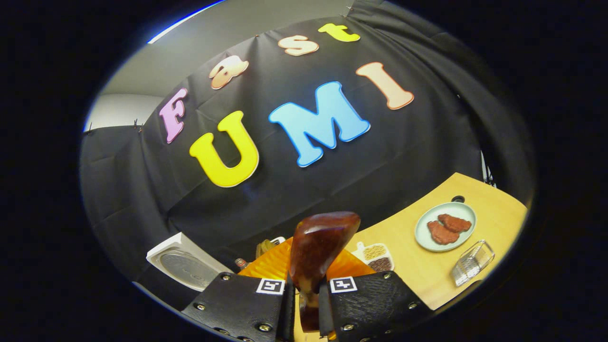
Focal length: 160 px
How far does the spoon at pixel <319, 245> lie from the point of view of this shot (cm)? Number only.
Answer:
5.8
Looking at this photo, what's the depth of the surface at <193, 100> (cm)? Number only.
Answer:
56.1
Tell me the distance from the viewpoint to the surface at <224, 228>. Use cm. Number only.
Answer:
63.3
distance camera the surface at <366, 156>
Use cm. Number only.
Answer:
57.7
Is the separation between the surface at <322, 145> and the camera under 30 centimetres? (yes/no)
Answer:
no
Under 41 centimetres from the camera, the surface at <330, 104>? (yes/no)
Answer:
no
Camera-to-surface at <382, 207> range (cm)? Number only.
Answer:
60.2
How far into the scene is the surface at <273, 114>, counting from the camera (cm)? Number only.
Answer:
56.8
